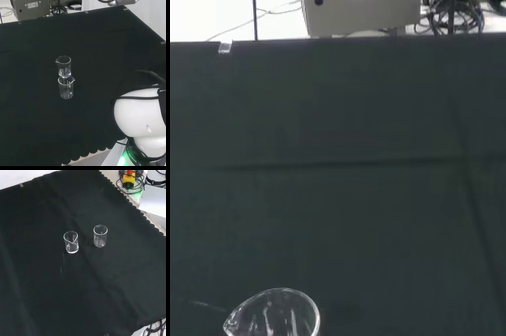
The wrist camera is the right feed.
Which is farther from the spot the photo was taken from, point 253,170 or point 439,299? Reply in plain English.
point 253,170
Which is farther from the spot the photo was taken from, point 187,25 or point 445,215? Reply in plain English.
point 187,25
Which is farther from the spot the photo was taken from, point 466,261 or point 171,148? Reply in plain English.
point 171,148
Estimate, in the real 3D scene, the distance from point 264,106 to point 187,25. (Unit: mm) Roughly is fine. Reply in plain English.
I'd say 1735 millimeters.
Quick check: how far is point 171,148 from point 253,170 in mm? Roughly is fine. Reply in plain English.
Somewhere around 121 millimeters.
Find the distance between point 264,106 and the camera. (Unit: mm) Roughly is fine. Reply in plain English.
Somewhere near 898 millimeters.
